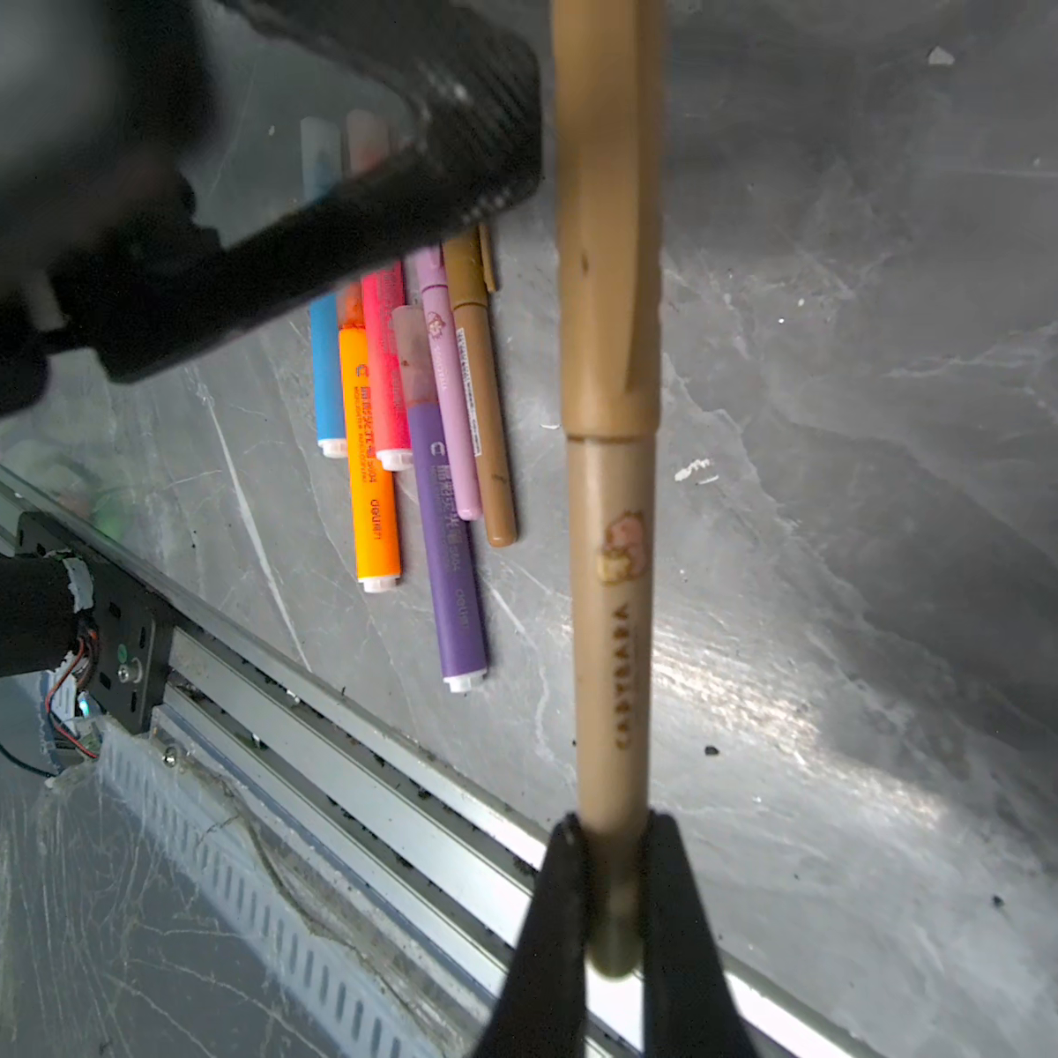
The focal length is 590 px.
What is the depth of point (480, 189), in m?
0.070
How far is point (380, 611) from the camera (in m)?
0.245
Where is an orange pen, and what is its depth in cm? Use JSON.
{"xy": [371, 482], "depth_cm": 23.1}
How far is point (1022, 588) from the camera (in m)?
0.138
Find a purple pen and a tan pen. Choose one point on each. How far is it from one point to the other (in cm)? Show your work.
Purple pen: pixel (442, 526), depth ~ 21.1 cm
Tan pen: pixel (607, 34), depth ~ 5.8 cm
Offset across the image ~ 7.5 cm
Depth offset = 21.1 - 5.8 = 15.3 cm
Distance = sqrt(offset across the image**2 + depth offset**2) = sqrt(7.5**2 + 15.3**2) = 17.0 cm
